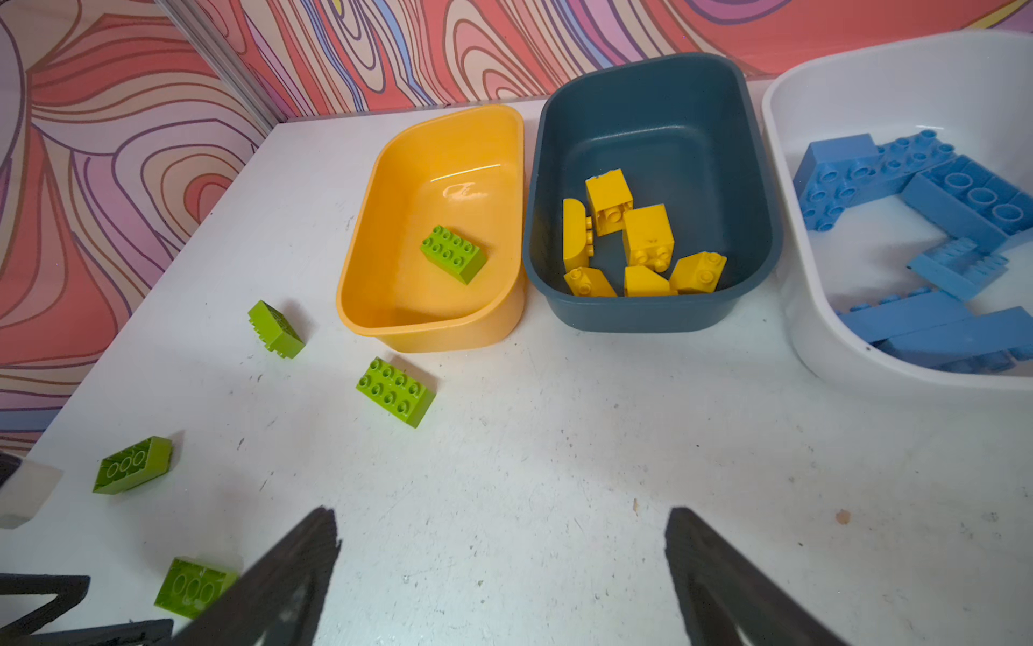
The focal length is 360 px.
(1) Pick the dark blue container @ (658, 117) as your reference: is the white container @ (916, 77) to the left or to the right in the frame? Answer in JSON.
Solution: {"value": "right"}
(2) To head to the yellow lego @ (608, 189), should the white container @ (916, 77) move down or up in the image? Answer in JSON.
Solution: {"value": "down"}
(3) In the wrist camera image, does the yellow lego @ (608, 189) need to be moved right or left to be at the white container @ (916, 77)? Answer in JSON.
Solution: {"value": "right"}
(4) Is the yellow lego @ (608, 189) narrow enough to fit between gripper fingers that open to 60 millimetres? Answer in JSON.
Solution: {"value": true}
